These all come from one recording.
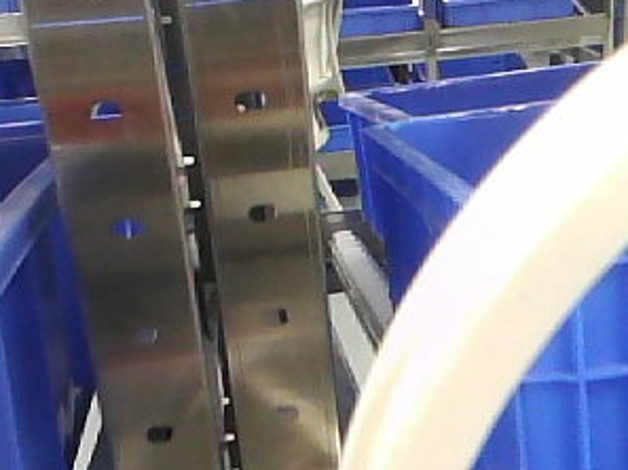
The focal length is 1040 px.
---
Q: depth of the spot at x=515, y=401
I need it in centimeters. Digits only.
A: 44.7
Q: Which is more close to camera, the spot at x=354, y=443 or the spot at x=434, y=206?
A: spot at x=354, y=443
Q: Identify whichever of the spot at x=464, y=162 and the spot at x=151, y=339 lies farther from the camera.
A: spot at x=464, y=162
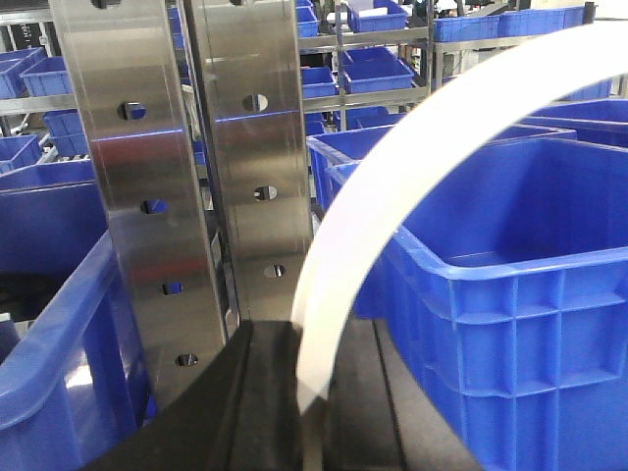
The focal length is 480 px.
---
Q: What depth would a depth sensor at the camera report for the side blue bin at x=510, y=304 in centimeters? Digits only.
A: 26.5
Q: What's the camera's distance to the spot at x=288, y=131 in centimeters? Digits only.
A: 23.8
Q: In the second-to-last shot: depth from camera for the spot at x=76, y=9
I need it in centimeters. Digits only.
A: 39.4
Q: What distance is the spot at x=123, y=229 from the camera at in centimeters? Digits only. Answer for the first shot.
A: 41.9
